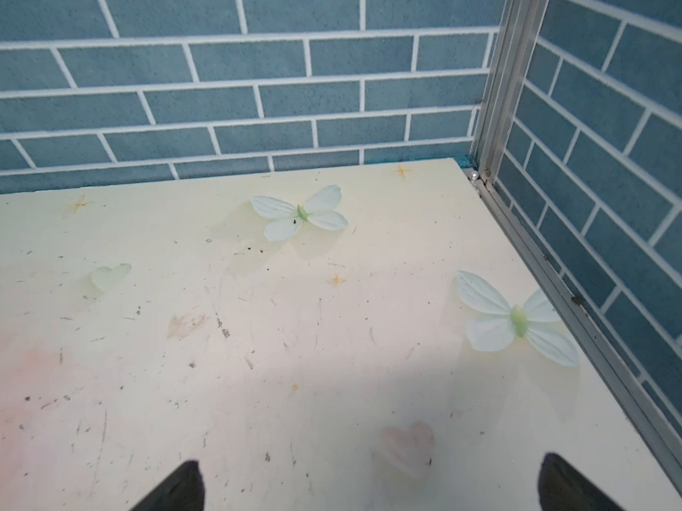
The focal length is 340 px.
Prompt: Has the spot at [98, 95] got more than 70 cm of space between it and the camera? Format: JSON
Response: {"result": false}

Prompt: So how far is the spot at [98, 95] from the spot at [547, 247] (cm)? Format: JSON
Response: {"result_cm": 53.7}

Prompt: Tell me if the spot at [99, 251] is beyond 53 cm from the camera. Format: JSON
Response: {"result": false}

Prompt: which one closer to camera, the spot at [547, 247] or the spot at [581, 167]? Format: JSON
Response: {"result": "spot at [581, 167]"}

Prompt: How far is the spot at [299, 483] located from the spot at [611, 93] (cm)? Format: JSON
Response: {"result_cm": 37.9}

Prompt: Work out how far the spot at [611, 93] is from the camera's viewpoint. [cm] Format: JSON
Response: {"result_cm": 28.5}

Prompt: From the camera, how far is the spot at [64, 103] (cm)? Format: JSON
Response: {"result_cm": 41.1}

